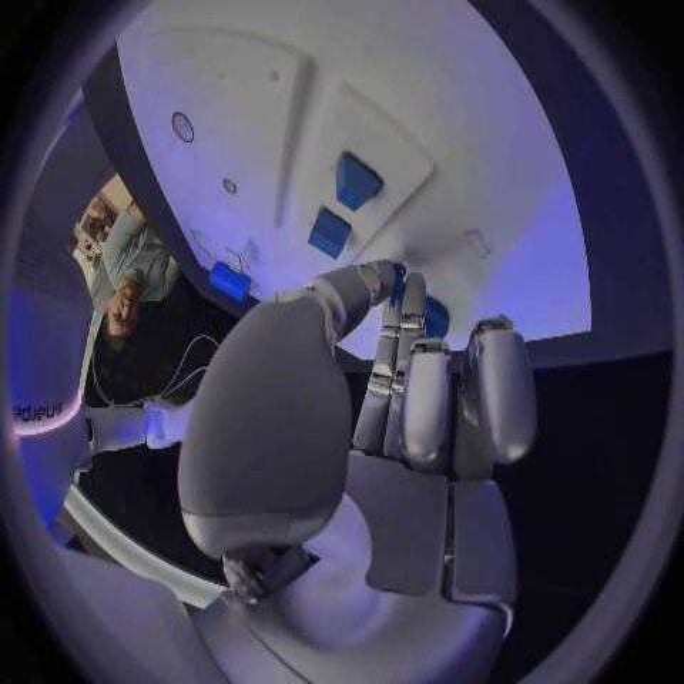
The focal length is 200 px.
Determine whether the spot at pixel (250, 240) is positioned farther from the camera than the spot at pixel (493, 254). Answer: Yep.
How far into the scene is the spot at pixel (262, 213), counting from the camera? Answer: 132 mm.
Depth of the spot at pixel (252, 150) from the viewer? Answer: 85 mm.
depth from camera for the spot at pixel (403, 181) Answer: 78 mm.
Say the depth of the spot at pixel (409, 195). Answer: 83 mm.
